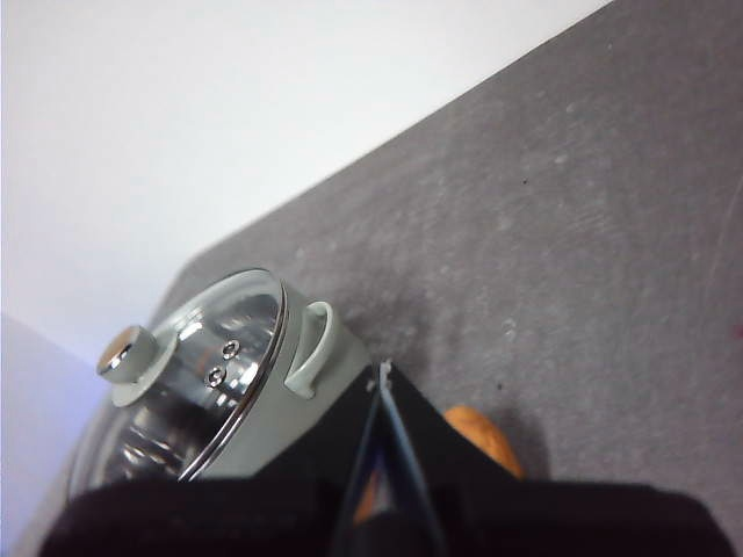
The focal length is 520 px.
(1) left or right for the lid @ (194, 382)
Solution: left
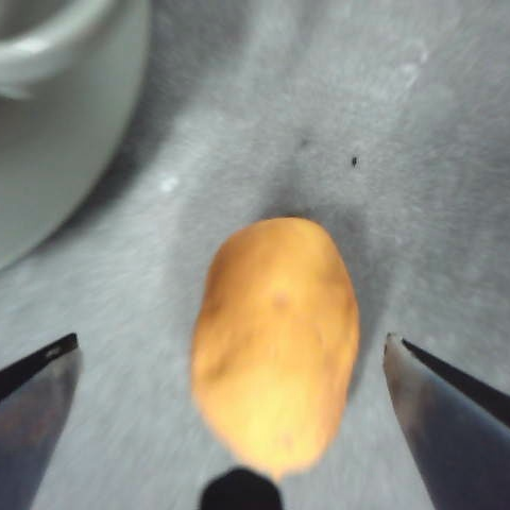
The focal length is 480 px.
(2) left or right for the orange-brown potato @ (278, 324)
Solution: right
